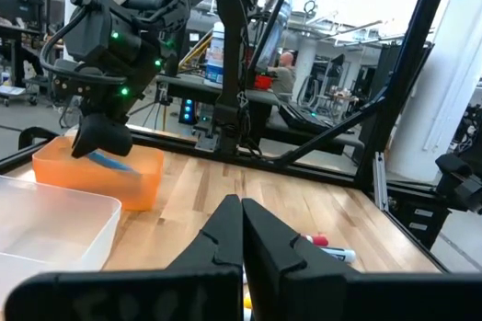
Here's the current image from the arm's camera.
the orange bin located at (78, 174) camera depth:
412 mm
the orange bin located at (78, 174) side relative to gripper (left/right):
Left
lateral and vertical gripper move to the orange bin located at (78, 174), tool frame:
Left by 203 mm, then down by 106 mm
